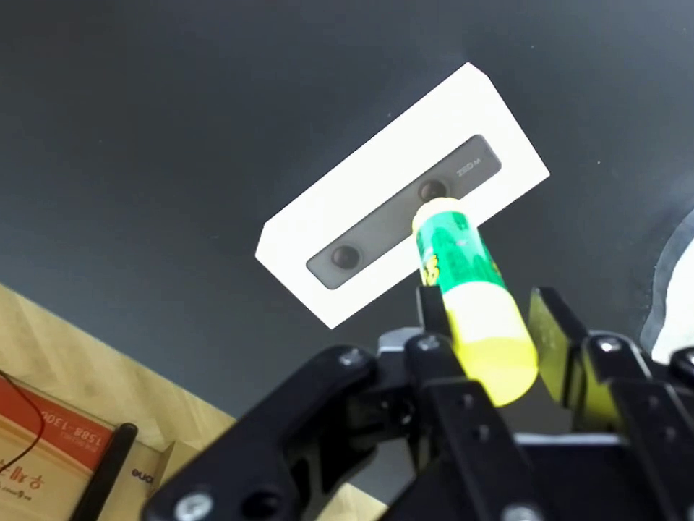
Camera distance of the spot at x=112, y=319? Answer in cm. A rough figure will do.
37
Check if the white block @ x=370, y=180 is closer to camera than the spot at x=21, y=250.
Yep.
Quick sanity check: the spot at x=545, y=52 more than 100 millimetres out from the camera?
Yep.
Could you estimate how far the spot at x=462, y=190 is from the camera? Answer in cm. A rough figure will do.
28
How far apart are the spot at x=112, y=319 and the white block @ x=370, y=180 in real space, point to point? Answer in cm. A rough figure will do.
21
